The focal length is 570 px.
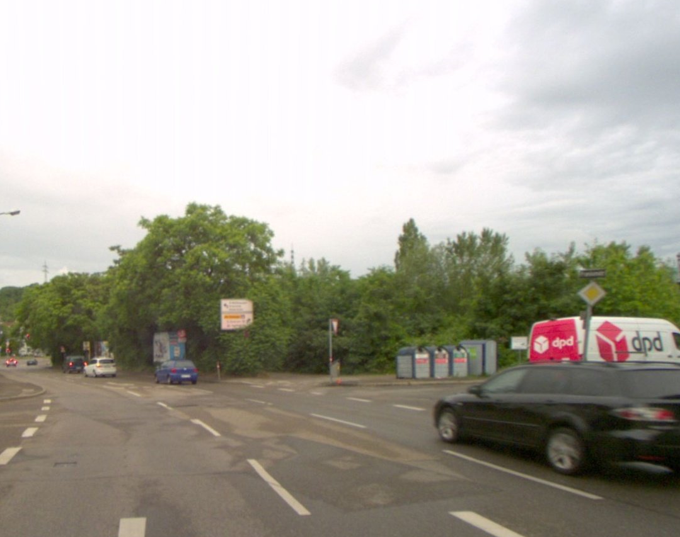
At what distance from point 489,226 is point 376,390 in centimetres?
2136

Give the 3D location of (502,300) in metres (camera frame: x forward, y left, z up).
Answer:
(38.36, -8.95, -2.14)

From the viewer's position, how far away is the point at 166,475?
756 centimetres

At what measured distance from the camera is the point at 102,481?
6962 mm

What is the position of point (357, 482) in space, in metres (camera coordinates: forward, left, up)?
(7.62, -0.23, -2.79)

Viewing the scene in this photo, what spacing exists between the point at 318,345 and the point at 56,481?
33.6 metres

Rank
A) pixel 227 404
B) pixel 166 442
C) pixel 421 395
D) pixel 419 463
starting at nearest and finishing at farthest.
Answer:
pixel 419 463 < pixel 166 442 < pixel 227 404 < pixel 421 395

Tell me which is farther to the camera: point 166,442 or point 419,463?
point 166,442

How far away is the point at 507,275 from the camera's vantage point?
38.2m

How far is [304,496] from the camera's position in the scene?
6.75 metres

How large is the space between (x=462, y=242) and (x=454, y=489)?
37.6 metres

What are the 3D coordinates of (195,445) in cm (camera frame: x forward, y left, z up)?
(1027, 263, -328)

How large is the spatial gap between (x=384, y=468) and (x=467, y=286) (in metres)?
37.1

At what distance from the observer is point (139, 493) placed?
21.3ft

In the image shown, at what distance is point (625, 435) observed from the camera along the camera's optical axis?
295 inches

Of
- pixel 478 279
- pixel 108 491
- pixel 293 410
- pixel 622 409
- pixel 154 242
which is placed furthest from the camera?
pixel 478 279

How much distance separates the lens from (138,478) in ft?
23.5

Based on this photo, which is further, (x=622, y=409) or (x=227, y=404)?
(x=227, y=404)

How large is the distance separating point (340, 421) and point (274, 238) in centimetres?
2545

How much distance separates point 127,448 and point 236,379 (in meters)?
22.3

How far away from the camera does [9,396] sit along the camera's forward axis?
1964 cm

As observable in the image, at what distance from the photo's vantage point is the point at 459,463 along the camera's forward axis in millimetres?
9362
